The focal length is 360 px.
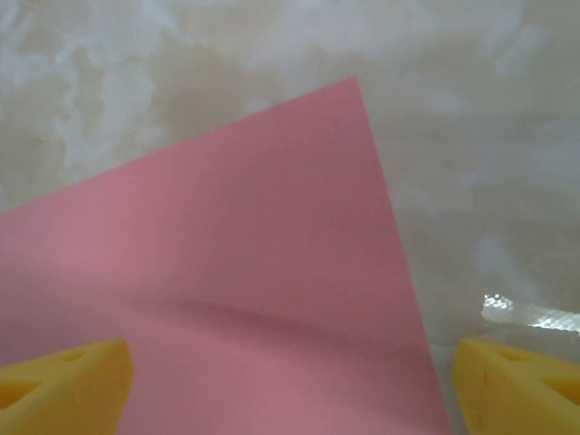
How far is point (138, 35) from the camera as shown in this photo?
0.14m

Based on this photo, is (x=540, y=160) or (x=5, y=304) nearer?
(x=540, y=160)

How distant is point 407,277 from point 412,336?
1.6 centimetres

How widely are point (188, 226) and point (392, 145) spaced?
0.237 feet

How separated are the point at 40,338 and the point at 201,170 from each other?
0.10 meters

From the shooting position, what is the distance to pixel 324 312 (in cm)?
10.6

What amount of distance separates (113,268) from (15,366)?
0.200 feet

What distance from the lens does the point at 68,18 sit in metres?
0.15

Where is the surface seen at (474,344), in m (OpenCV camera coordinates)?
(0.044, 0.029, 0.084)

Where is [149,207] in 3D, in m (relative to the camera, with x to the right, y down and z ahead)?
(-0.052, -0.005, 0.130)

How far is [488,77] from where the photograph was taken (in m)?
0.10

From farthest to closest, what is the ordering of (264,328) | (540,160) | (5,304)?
1. (5,304)
2. (264,328)
3. (540,160)

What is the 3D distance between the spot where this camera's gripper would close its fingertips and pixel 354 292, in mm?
26

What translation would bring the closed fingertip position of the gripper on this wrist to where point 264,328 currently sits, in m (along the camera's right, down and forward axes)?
(-0.009, -0.002, 0.019)

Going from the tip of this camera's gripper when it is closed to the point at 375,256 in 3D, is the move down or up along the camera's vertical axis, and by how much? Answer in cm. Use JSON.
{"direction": "up", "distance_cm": 2.5}

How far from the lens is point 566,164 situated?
0.294ft

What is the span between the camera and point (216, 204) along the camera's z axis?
0.12m

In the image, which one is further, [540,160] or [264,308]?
[264,308]

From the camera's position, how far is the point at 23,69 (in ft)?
0.52

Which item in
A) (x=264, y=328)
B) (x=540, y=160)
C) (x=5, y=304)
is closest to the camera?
(x=540, y=160)

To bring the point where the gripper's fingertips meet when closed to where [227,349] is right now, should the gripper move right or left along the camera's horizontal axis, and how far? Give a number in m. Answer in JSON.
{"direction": "left", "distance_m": 0.021}

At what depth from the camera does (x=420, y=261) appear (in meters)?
0.10

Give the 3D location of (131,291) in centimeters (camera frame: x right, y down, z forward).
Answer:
(-5.8, 2.6, 13.0)

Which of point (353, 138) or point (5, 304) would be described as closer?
point (353, 138)

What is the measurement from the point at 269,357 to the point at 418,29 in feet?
0.35

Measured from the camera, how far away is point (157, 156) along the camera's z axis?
13.0 cm
